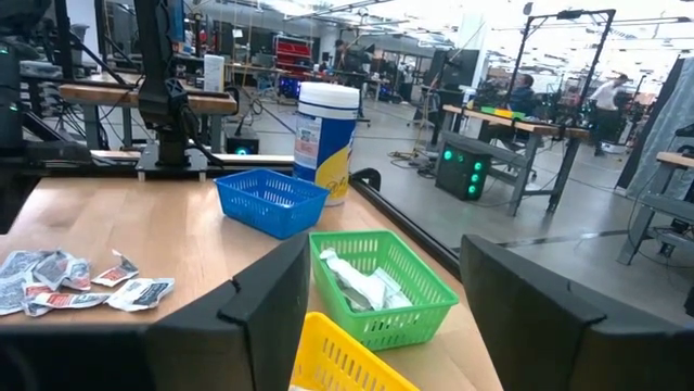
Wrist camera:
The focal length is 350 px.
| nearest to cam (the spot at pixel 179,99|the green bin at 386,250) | green bin at 386,250 |
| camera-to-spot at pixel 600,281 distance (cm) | 206.3 |
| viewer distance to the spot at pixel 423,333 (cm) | 36.2 |
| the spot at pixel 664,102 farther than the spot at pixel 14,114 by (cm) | 282.4 |
